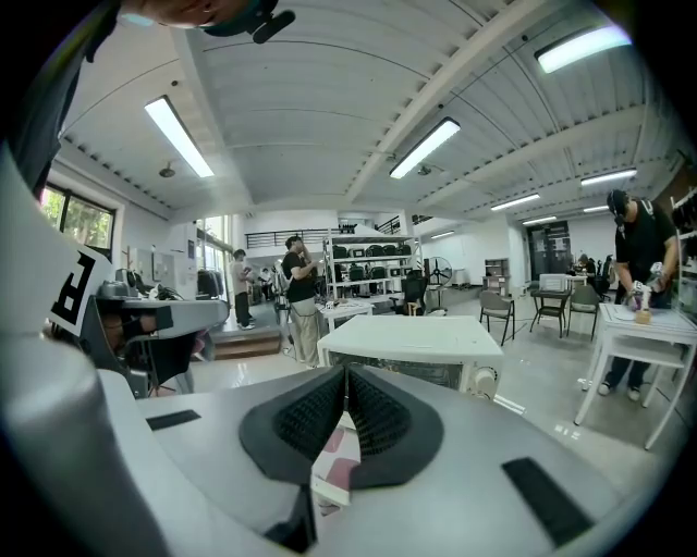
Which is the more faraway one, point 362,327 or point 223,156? Of point 362,327 and point 223,156, the more distant from the viewpoint is point 223,156.
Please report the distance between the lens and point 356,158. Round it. The image puts point 356,158 at a depth of 211 cm.
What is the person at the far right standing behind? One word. Table
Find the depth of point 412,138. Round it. Point 412,138 lies at roughly 166 cm from the camera.
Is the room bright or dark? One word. Bright
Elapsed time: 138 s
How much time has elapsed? 138 seconds
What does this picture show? A fisheye view from a gripper shows a bright workshop with a white oven-like appliance in front, shelves, tables, chairs and several people.
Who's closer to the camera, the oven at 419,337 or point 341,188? Of the oven at 419,337 and point 341,188, the lower depth value goes to the oven at 419,337.
